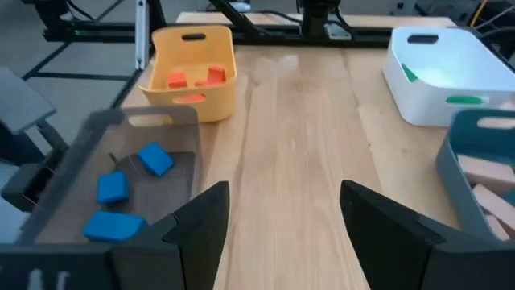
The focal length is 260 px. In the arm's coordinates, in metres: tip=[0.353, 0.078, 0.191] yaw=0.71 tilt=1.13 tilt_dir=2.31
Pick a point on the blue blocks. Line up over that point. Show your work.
Blue blocks: pixel (121, 192)
Going straight down, the gripper lands: below the picture
Offset right in the picture ≈ -0.184 m
Offset up in the picture ≈ 0.112 m
Picture right, in the arm's axes = (cos(yaw), sin(yaw)) = (cos(0.71), sin(0.71)) = (0.758, 0.652)
Picture up, in the arm's axes = (-sin(yaw), cos(yaw)) = (-0.652, 0.758)
Move = offset right * picture right + offset up * picture up = -0.184 * (0.758, 0.652) + 0.112 * (-0.652, 0.758) = (-0.212, -0.035) m
Goal = tip + move = (0.353, 0.078) + (-0.212, -0.035) = (0.141, 0.043) m
Length of the move = sqrt((-0.212)^2 + (-0.035)^2) = 0.215 m
Lined up already (within 0.02 m)? 0.215 >= 0.02, so no
